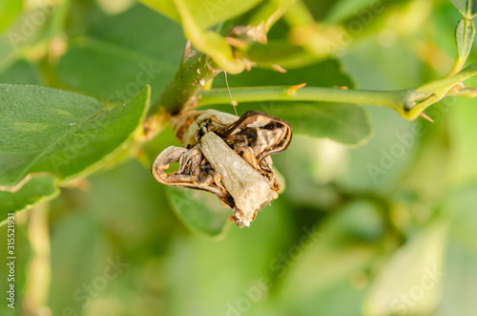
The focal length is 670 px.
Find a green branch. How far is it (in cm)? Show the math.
Position in the image: (316, 95)
Opposite edges: (199, 94), (428, 95)
Apparent span = sqrt((428 - 199)^2 + (95 - 94)^2) = 229 px
Physical span: about 4.0 cm
Distance from the camera = focal length * physical span / apparent span = 670 * 4.0 / 229 = 11.7 cm
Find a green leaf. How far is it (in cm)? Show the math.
Position in the image: (307, 112)
Opposite edges: (219, 75), (370, 125)
Apparent span = sqrt((370 - 219)^2 + (125 - 75)^2) = 159 px
Physical span: about 3.3 cm
Distance from the camera = focal length * physical span / apparent span = 670 * 3.3 / 159 = 13.9 cm
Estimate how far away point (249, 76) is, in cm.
15.3
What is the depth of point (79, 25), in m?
0.184
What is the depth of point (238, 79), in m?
0.154
